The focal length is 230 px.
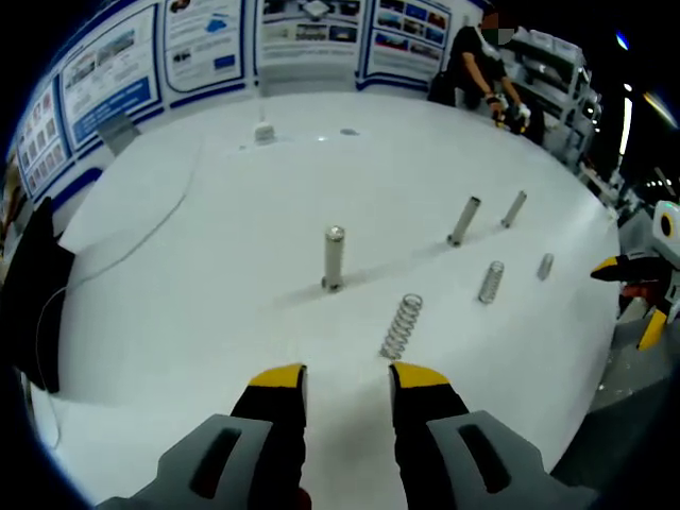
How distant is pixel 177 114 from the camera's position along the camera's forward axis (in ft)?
4.01

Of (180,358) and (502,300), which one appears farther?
(502,300)

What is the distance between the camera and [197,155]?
32.4 cm

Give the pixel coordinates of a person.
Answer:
(483, 64)

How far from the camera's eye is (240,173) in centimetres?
27.8

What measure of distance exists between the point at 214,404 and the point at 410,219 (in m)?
0.25

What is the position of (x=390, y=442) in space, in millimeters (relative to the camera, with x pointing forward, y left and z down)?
(105, -29, 114)

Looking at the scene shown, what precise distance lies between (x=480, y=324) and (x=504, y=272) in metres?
0.08

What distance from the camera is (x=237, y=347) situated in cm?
13.7

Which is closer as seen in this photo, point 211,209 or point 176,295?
point 176,295

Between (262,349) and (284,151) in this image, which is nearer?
(262,349)

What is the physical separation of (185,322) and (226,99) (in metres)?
2.05

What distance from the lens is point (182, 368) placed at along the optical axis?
11.9cm

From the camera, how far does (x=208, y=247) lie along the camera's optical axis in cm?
19.1

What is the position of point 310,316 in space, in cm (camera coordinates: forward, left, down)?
(15.9, 2.4, 4.1)

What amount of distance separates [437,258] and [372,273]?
0.228 ft

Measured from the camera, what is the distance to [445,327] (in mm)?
159

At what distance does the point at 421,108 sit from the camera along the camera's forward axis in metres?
0.73
